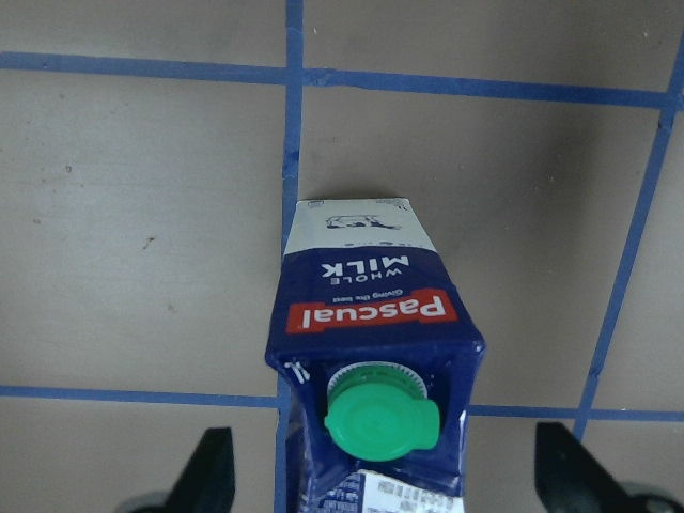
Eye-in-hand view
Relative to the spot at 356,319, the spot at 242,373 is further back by 204 mm.
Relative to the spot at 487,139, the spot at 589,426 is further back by 85 mm.
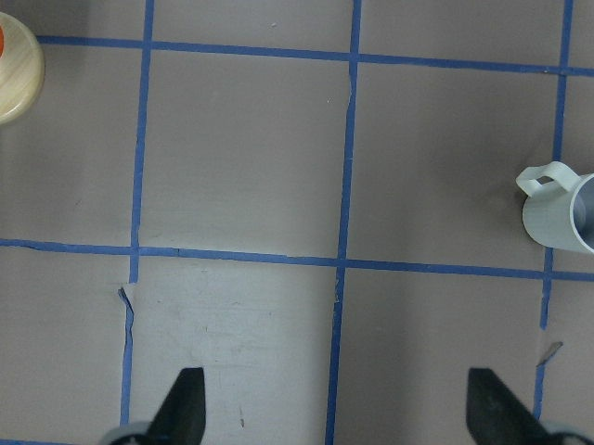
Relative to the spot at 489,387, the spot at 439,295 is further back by 367 mm.
